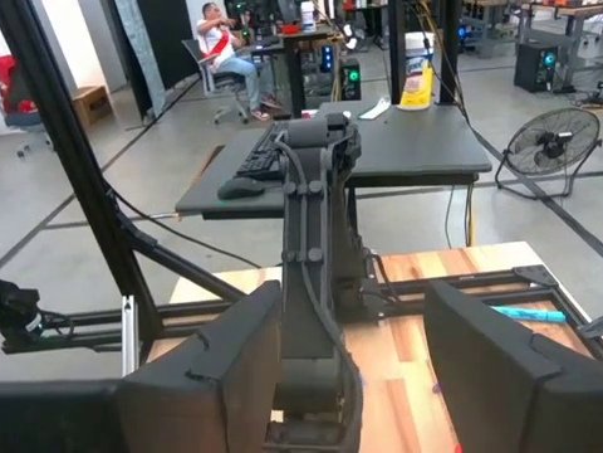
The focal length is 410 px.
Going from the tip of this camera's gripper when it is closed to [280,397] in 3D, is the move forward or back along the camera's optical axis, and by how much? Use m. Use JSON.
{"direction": "forward", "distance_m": 0.212}

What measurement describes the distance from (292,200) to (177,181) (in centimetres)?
337.6

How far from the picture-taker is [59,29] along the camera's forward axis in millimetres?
5150

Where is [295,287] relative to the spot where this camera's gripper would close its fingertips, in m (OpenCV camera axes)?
(-0.019, 0.033, 0.240)

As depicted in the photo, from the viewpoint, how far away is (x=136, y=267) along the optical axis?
68.2cm

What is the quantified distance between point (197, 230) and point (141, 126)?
10.150 ft

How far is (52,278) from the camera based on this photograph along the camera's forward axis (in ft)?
8.171

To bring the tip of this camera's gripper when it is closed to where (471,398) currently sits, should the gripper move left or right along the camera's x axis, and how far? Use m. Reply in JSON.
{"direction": "right", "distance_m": 0.019}

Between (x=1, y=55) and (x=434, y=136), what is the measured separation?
18.627 ft

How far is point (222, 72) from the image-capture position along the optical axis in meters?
4.632

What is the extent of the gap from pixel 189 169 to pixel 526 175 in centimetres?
279.3

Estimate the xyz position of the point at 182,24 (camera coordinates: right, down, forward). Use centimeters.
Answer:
(-159.5, -272.0, 554.3)

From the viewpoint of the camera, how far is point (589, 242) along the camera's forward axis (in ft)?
7.160

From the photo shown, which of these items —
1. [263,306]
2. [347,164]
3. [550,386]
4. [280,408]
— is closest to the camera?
[550,386]

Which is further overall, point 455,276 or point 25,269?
point 25,269

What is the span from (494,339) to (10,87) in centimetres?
588.8

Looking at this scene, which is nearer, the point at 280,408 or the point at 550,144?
the point at 280,408

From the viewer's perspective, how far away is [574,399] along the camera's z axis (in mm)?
51

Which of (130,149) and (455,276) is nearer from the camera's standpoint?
(455,276)

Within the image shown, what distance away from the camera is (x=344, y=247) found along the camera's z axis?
61.4cm

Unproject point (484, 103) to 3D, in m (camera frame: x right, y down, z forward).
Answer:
(2.055, -1.374, 4.474)

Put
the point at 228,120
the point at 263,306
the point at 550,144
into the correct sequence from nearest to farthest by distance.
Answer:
1. the point at 263,306
2. the point at 550,144
3. the point at 228,120

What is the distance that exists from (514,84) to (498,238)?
3.600 m

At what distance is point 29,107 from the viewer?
4744 millimetres

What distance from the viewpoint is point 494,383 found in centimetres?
7.0

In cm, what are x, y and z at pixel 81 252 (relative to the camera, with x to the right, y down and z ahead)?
(-144.2, 17.0, 271.3)

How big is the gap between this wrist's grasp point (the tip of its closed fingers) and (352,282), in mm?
597
